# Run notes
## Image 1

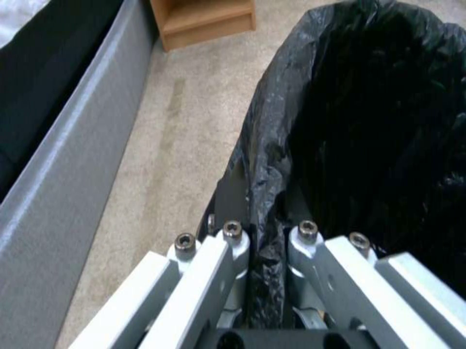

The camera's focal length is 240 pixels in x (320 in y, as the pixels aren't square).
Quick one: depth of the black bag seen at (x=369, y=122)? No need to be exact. 185 mm
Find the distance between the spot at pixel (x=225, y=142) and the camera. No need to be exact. 651 mm
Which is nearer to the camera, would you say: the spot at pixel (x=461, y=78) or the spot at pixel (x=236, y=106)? The spot at pixel (x=461, y=78)
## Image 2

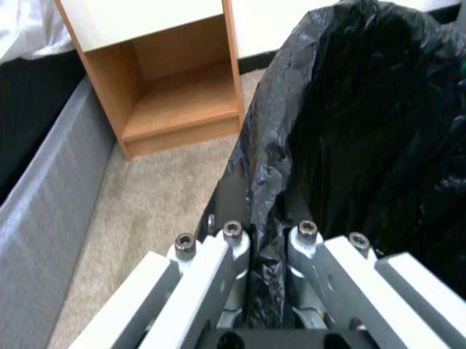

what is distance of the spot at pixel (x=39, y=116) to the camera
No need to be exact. 553 mm
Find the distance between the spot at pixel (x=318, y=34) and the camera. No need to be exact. 131 mm
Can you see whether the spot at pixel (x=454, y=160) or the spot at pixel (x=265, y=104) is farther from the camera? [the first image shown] The spot at pixel (x=454, y=160)
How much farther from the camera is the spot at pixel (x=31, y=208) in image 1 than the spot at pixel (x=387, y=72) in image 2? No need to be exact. 240 mm
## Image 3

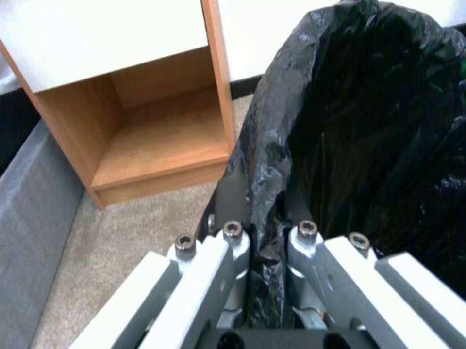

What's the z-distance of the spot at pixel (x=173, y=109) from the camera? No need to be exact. 763 mm
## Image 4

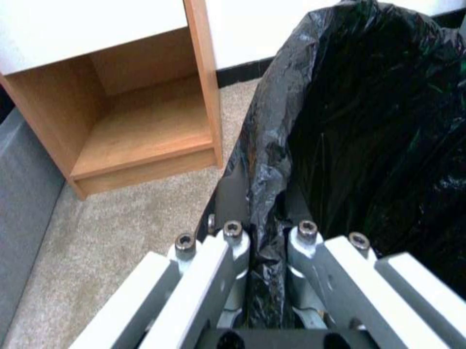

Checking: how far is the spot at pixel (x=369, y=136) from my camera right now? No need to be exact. 198 mm
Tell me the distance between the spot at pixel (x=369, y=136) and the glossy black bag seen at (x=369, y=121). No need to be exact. 11 mm
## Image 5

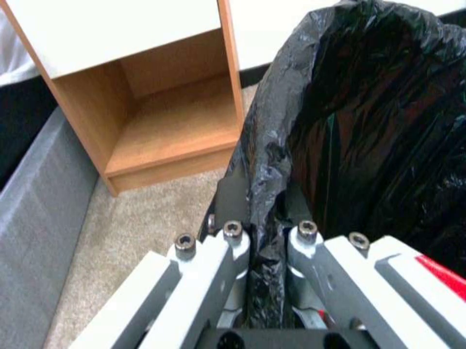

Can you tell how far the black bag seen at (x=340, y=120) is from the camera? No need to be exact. 187 mm
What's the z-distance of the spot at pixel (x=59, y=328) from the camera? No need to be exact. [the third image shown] 473 mm
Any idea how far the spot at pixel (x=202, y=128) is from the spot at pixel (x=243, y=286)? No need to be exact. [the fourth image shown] 538 mm
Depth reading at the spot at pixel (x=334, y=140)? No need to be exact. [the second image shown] 188 mm
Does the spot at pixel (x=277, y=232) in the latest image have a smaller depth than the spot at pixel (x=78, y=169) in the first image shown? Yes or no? Yes
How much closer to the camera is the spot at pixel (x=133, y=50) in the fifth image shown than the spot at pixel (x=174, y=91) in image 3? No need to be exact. 358 mm
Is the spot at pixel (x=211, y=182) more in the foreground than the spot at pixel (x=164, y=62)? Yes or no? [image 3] Yes
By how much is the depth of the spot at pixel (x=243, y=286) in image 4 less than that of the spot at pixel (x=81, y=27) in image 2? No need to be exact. 468 mm
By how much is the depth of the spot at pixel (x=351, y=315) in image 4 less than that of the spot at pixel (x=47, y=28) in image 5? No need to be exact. 362 mm
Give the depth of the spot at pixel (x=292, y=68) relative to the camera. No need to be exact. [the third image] 133 mm
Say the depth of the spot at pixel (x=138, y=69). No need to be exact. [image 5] 798 mm
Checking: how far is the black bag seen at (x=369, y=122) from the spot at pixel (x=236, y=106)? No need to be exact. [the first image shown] 568 mm
